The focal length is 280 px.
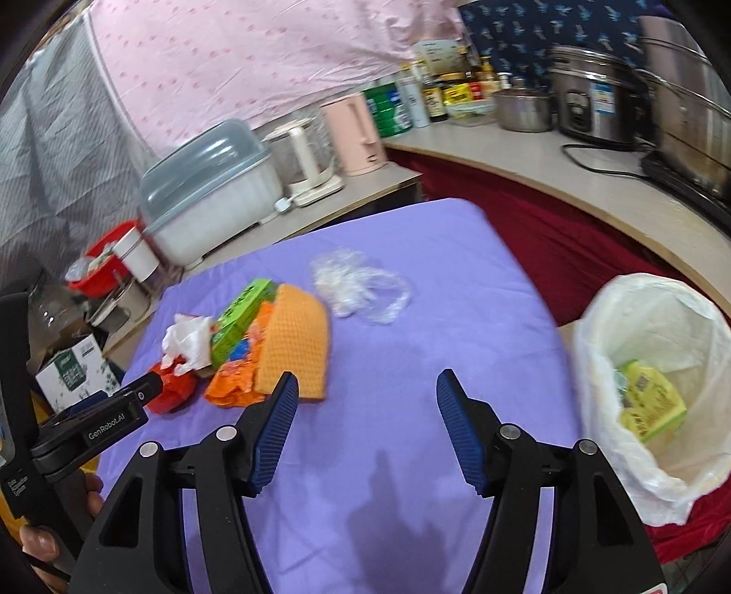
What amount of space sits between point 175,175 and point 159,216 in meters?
0.12

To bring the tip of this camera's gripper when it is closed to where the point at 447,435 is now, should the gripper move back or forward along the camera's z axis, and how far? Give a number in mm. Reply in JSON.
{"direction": "forward", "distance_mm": 78}

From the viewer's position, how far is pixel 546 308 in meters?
0.26

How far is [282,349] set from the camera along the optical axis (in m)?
0.27

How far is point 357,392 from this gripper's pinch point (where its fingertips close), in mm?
138

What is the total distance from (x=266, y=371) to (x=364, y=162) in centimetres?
68.6

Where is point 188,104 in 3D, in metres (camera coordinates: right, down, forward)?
(-0.535, -0.606, 0.551)

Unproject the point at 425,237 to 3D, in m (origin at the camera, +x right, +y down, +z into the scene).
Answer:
(0.086, -0.102, 0.403)

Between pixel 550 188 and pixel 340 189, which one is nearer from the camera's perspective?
pixel 550 188

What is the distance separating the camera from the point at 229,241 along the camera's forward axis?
721mm

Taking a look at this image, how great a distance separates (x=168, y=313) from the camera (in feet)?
1.57

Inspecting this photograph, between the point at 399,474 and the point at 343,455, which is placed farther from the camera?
the point at 343,455

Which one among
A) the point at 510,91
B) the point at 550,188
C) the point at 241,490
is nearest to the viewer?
the point at 241,490

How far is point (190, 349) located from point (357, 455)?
0.790 ft

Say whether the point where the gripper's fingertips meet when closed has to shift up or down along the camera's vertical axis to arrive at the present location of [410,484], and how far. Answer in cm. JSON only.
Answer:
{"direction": "down", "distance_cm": 10.1}

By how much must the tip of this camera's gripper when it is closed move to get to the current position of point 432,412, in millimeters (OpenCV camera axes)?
(55, 53, 96)

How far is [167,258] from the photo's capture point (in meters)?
0.64

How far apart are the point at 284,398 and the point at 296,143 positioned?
0.67 metres

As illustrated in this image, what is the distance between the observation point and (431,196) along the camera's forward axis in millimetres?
841

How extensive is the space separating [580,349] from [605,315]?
5.3 centimetres

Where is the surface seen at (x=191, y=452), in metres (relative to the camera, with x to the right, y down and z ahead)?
(-0.054, 0.044, 0.066)

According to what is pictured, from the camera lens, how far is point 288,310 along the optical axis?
30.3 cm

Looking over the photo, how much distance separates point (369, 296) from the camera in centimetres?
30.1

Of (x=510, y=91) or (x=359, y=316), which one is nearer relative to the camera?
(x=359, y=316)

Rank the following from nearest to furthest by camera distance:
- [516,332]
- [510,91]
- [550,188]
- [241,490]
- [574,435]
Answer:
[241,490] → [574,435] → [516,332] → [550,188] → [510,91]

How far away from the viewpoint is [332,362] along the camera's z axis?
293 millimetres

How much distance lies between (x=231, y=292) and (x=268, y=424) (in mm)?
419
